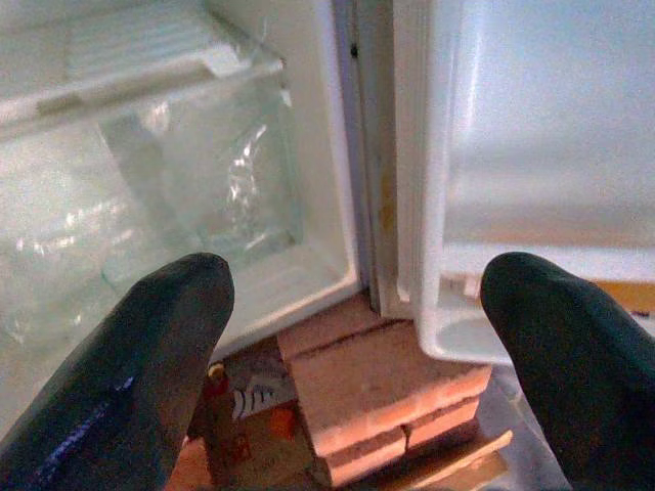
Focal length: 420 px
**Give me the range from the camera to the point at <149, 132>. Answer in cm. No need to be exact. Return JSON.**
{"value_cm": 37}

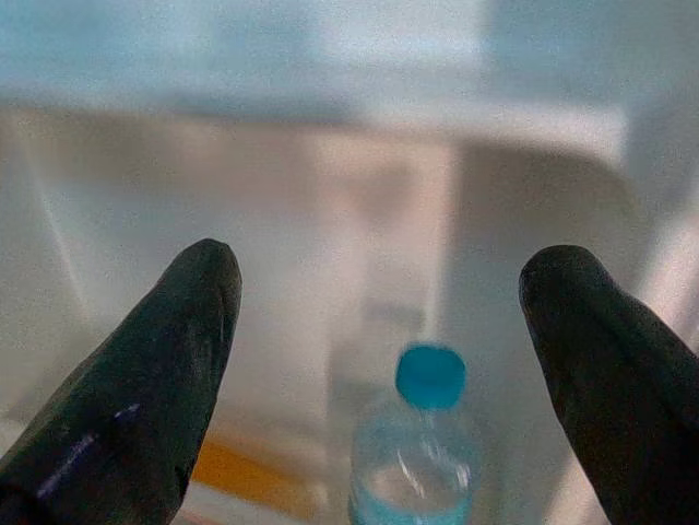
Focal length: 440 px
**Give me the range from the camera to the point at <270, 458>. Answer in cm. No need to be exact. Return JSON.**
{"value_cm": 31}

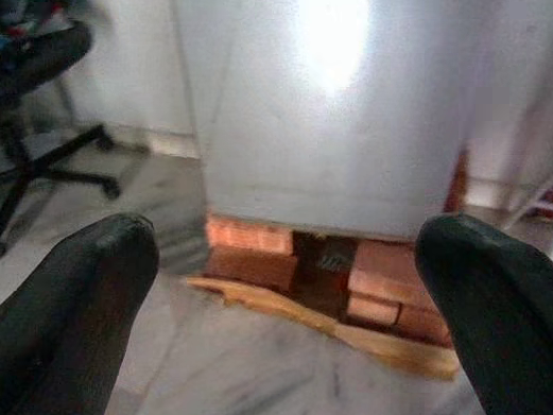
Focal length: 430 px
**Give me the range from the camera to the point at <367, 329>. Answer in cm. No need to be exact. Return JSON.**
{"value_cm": 88}

